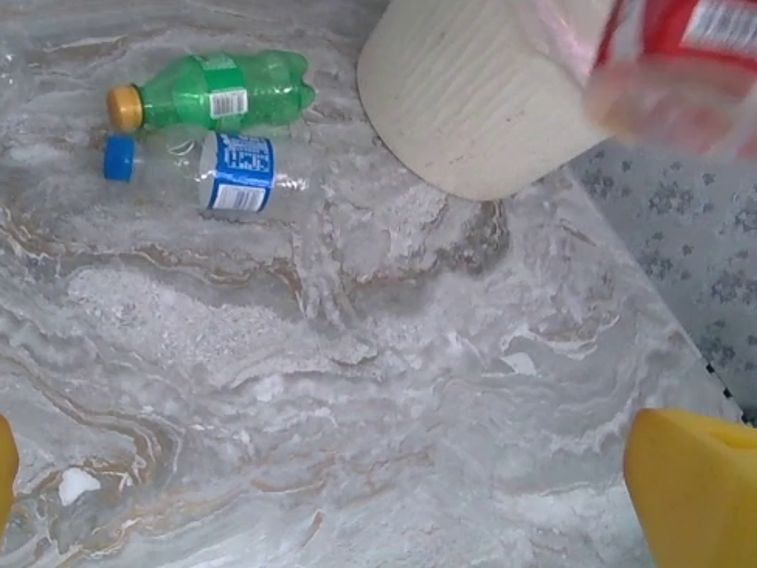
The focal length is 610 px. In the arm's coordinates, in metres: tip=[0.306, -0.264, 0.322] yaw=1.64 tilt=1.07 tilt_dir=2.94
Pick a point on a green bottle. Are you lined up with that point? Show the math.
Green bottle: pixel (219, 92)
Where the gripper would land, going straight down: (79, 553)
Offset right in the image ≈ 0.034 m
Offset up in the image ≈ 0.292 m
Image right, in the arm's axes = (cos(yaw), sin(yaw)) = (cos(1.64), sin(1.64)) = (-0.069, 0.998)
Image up, in the arm's axes = (-sin(yaw), cos(yaw)) = (-0.998, -0.069)
Move = offset right × image right + offset up × image up = 0.034 × (-0.069, 0.998) + 0.292 × (-0.998, -0.069) = (-0.294, 0.014) m
Goal = tip + move = (0.306, -0.264) + (-0.294, 0.014) = (0.012, -0.250) m
Distance to move = √((-0.294)² + 0.014²) = 0.294 m
Lined up (within 0.02 m)? 0.294 ≥ 0.02, so no
